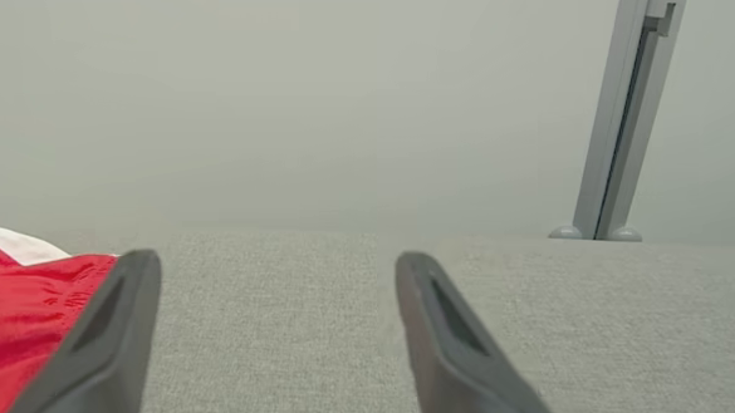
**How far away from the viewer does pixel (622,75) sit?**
Maybe 70.7 centimeters.

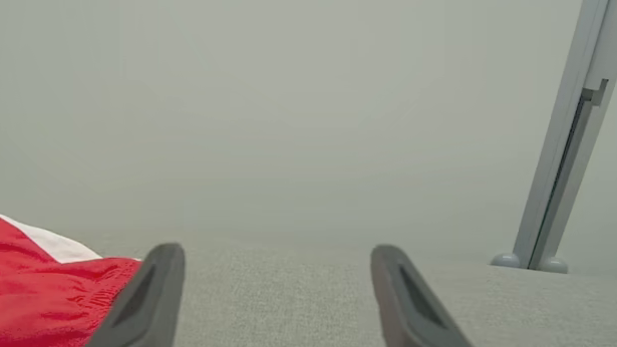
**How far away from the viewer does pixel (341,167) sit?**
Maybe 71.3 centimeters.

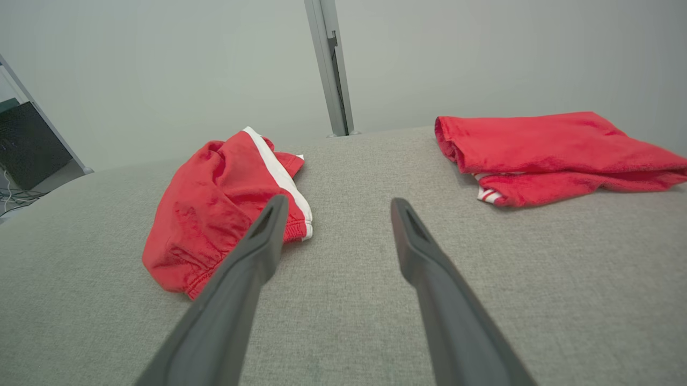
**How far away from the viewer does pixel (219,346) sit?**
Maybe 5.4 centimeters.

